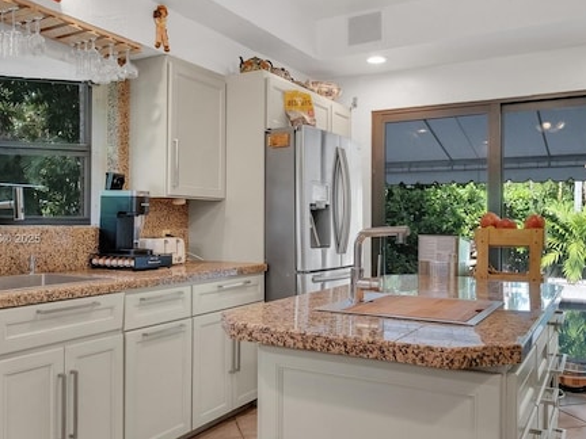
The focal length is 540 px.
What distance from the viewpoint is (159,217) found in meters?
3.54

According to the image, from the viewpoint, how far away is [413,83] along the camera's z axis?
4.41 meters

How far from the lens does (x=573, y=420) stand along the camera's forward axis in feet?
10.6

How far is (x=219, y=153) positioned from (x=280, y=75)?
28.1 inches

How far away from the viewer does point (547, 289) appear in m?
2.20

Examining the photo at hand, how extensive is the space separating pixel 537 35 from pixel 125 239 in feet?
9.77

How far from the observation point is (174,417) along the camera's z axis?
273cm

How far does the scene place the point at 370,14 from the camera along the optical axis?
398 cm

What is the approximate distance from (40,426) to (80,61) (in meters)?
1.78

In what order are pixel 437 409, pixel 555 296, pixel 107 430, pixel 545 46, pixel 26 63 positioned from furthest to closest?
pixel 545 46 > pixel 26 63 > pixel 107 430 > pixel 555 296 > pixel 437 409

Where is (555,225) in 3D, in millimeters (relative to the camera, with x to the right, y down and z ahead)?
(1965, 47, 3995)

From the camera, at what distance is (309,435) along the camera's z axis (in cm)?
139

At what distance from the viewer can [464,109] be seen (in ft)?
13.9

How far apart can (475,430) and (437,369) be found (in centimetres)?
15

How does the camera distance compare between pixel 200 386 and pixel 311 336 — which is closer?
pixel 311 336

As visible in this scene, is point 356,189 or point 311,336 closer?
point 311,336

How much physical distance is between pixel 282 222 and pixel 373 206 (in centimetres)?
132

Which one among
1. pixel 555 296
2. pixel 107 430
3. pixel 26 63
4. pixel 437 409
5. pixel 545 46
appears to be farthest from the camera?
pixel 545 46

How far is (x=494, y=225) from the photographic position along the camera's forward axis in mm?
2696

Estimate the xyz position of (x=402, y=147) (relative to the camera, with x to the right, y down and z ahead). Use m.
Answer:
(0.92, -0.61, 4.54)

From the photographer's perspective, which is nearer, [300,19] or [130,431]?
[130,431]

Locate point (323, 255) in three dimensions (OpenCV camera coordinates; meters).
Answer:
(0.21, 0.25, 3.66)

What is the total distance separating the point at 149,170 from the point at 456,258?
184cm
